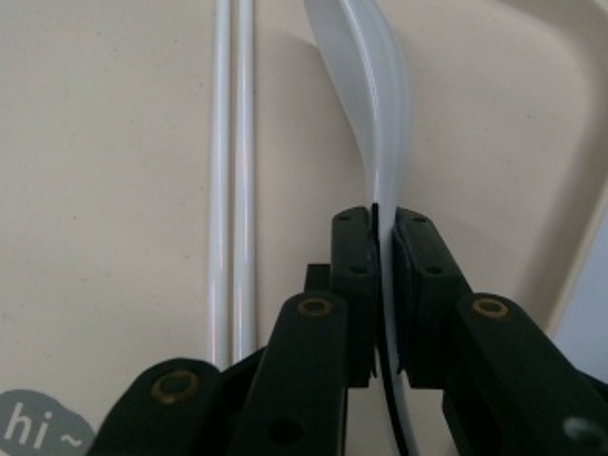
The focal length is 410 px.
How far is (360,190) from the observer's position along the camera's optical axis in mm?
117

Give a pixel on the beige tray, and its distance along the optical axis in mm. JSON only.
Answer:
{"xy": [82, 143], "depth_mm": 131}

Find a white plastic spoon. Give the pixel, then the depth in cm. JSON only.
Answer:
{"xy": [371, 86], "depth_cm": 9.2}

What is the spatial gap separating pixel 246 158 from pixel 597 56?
0.11 metres

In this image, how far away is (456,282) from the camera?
7.4cm

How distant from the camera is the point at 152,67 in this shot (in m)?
0.13

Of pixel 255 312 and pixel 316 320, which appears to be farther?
pixel 255 312

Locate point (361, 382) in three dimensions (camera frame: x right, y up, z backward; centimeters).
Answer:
(1.1, -2.9, -7.6)

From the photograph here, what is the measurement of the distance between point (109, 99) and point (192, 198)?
4.1cm

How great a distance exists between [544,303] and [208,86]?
0.12m

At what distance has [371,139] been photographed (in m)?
0.10

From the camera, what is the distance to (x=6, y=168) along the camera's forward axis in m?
0.13

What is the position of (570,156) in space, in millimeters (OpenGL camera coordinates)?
(81, 22, -118)

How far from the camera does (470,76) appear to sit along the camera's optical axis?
0.12m

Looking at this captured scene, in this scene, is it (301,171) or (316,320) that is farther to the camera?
(301,171)

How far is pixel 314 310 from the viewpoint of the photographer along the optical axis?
7.2cm

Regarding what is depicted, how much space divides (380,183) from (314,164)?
0.03 meters

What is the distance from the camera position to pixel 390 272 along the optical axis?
0.09 m
